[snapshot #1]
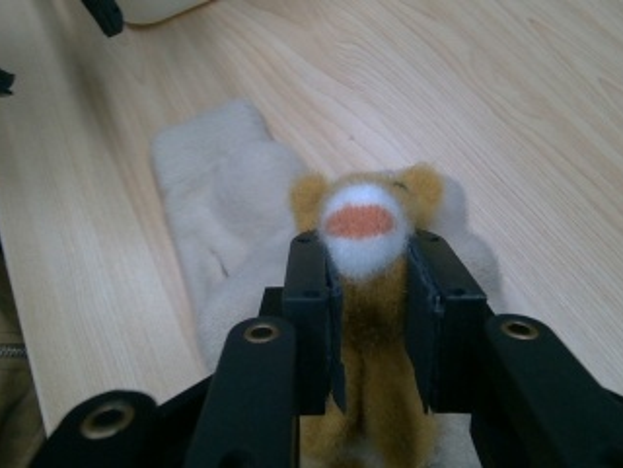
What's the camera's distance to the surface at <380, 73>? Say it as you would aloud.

Thirty-two centimetres

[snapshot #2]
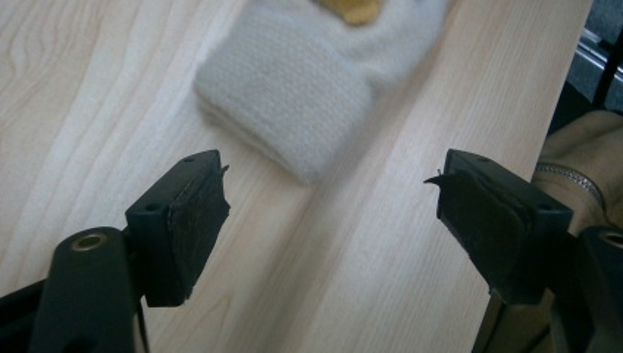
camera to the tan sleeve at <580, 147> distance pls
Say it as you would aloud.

Twenty-two centimetres

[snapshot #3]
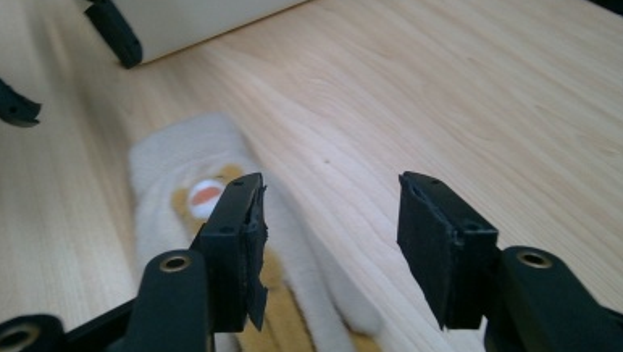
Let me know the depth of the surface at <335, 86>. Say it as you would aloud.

Thirty-one centimetres

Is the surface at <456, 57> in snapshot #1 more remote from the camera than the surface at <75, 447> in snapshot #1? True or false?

True

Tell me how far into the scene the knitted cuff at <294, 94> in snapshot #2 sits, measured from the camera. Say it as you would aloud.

Fourteen centimetres

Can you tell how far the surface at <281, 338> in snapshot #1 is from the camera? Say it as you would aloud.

Seven centimetres

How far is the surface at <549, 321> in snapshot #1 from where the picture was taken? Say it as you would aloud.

Twenty-three centimetres

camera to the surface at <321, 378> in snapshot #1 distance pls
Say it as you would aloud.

Eight centimetres

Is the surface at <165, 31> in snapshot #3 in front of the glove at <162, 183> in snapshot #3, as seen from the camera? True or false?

False

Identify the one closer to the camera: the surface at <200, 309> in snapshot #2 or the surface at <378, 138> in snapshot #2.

The surface at <200, 309> in snapshot #2

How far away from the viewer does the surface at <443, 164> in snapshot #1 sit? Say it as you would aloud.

Twenty-eight centimetres

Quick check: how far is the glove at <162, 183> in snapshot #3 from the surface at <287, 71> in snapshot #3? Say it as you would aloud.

Seventeen centimetres

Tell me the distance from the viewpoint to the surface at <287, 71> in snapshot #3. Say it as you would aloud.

Thirty-two centimetres

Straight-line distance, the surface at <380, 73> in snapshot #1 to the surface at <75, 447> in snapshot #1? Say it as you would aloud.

Thirty-one centimetres

